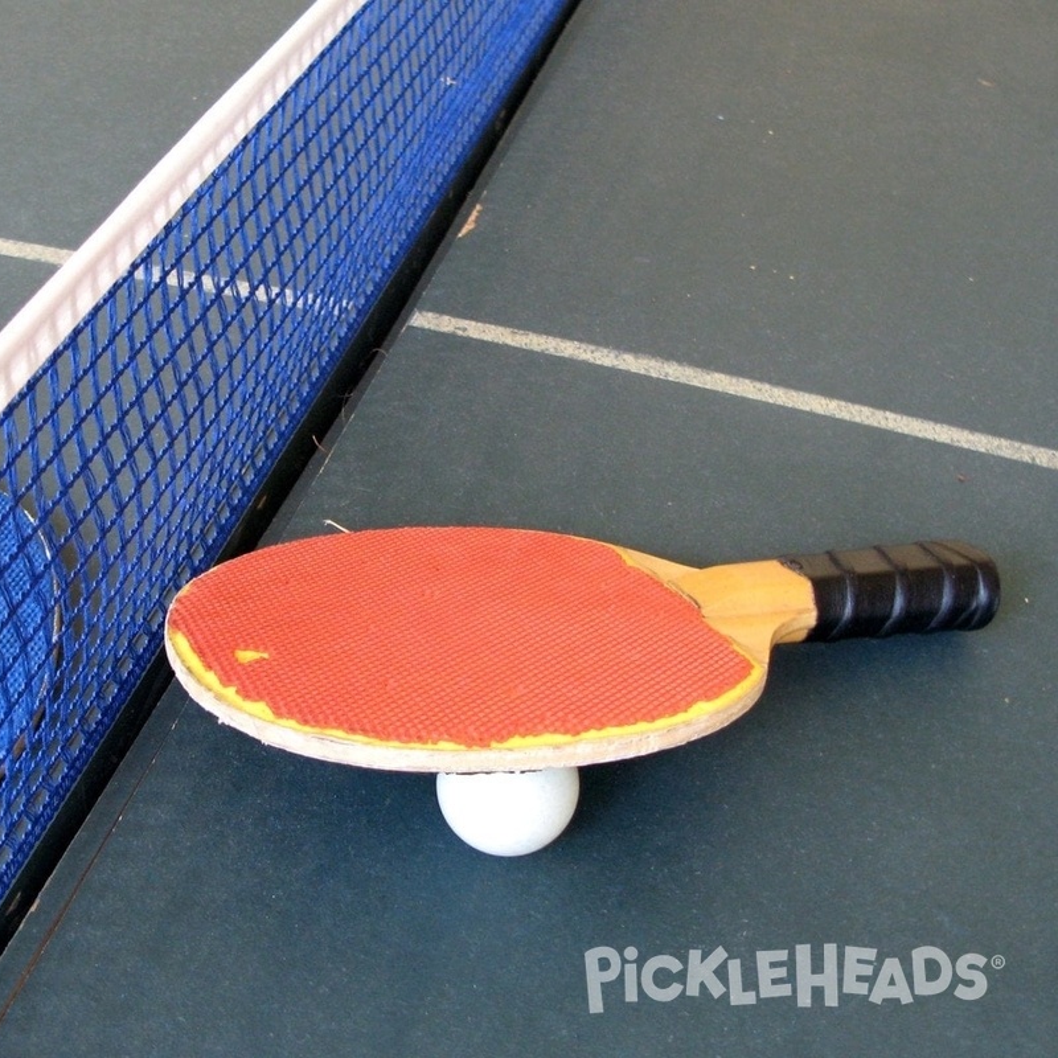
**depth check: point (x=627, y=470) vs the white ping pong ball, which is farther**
point (x=627, y=470)

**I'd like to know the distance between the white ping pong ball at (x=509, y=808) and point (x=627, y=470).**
~19.0 cm

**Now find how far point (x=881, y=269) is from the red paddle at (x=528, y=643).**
~34.8 cm

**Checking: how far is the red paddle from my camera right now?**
~64.7 cm

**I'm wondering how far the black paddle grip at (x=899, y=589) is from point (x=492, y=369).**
~19.6 cm

